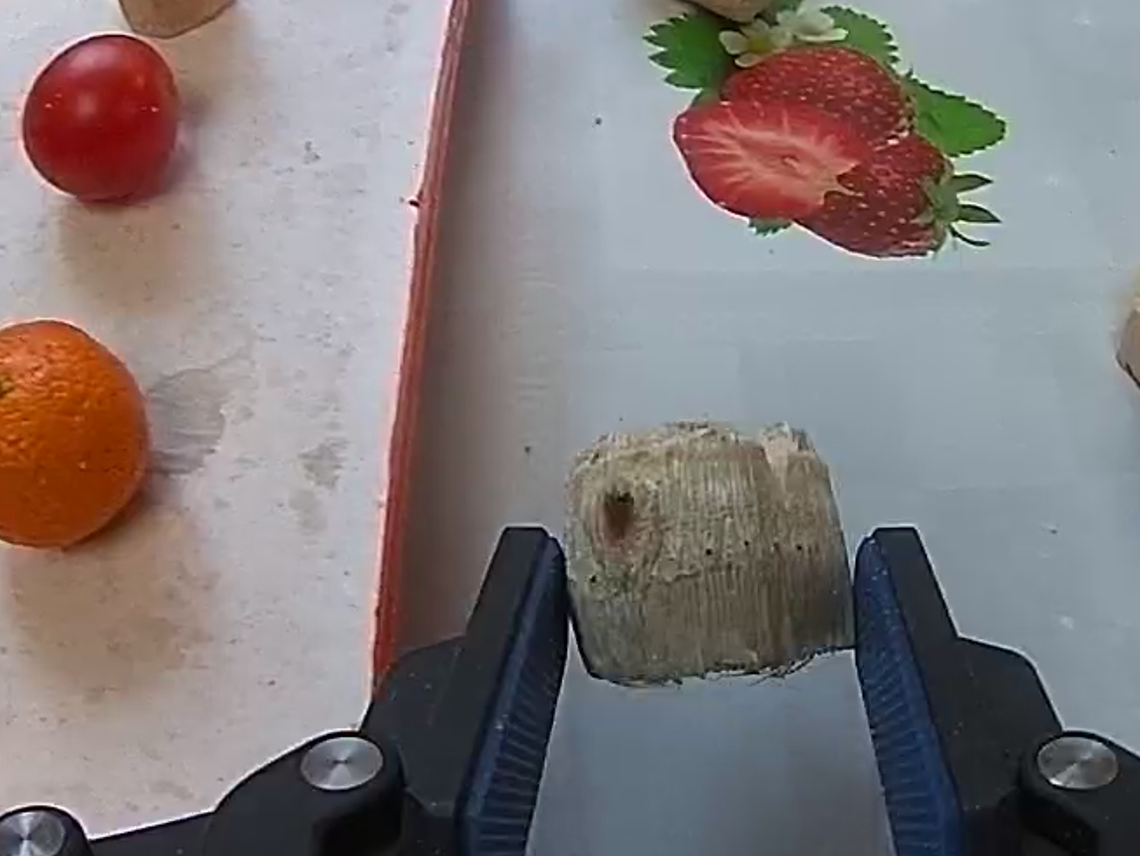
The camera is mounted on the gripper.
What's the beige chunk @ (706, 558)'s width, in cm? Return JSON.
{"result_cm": 3.0}
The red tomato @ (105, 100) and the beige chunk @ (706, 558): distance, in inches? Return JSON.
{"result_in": 5.7}
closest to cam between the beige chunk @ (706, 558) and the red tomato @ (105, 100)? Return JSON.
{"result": "beige chunk"}
